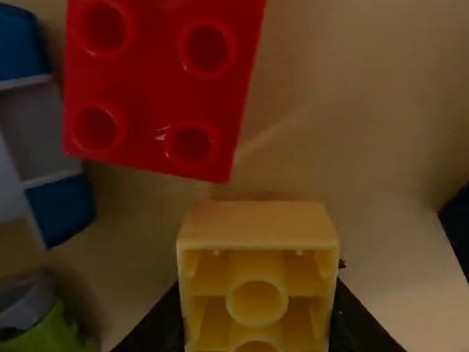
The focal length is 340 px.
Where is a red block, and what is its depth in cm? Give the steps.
Position in the image: (165, 66)
Edge pixels: (65, 61), (252, 67)
Span in pixels = √((252 − 65)² + (67 − 61)²) = 187 px
Real span ≈ 3.1 cm
Depth = focal length × real span / span in pixels = 340 × 3.1 / 187 = 5.6 cm
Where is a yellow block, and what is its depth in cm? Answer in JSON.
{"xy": [257, 290], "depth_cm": 7.6}
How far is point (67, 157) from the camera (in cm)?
7.2
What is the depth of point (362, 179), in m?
0.09
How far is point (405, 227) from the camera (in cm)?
9.4
